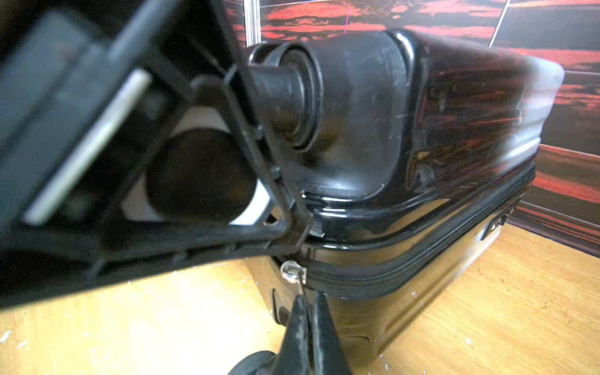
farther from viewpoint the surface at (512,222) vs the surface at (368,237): the surface at (512,222)
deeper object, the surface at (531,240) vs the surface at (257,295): the surface at (531,240)
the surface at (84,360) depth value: 21.4 centimetres
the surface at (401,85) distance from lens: 9.1 centimetres
